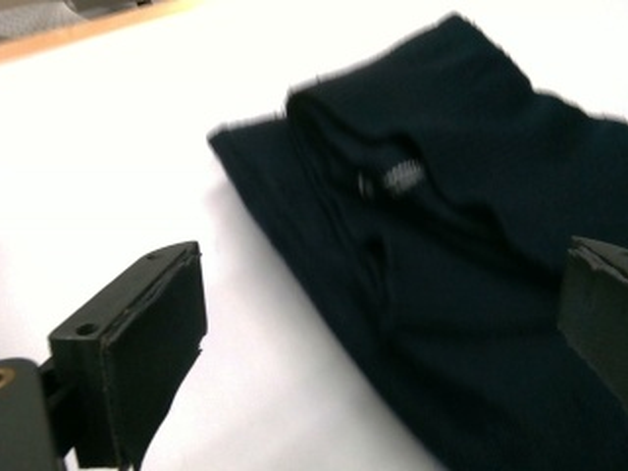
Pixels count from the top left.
Q1. The surface at (x=530, y=226) or the surface at (x=236, y=273): which one is farther away from the camera?
A1. the surface at (x=236, y=273)

Q2. The surface at (x=22, y=197) or the surface at (x=420, y=383): which one is farther away from the camera?
A2. the surface at (x=22, y=197)

Q3. The surface at (x=364, y=444) or the surface at (x=481, y=134): which one is farther away from the camera?
A3. the surface at (x=481, y=134)

Q4. How far back from the lens is the surface at (x=67, y=108)? [mm] Roughly is fine.
A4. 304 millimetres

